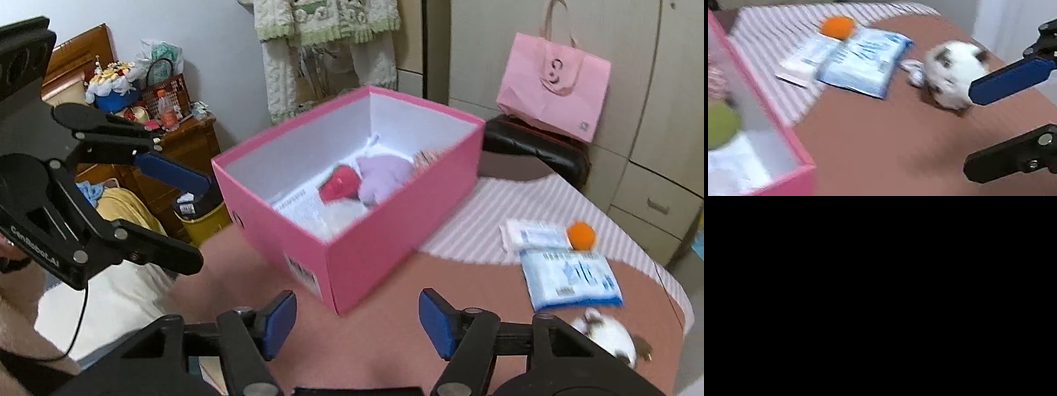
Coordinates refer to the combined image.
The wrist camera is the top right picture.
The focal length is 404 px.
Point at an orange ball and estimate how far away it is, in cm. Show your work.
Position in the image: (837, 27)
Edges: (821, 22), (854, 31)
Apparent size = √((854 − 821)² + (31 − 22)²) = 34 px
True size ≈ 4.4 cm
Depth = focal length × true size ÷ apparent size = 404 × 4.4 ÷ 34 = 52.3 cm
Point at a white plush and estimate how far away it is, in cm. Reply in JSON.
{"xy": [952, 73], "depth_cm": 40.5}
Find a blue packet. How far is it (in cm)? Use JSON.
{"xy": [864, 57], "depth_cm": 48.4}
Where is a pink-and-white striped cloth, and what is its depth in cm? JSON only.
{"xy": [774, 30], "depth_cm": 56.8}
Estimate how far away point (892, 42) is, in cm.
50.4
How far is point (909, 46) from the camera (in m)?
0.526
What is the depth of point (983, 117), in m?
0.440
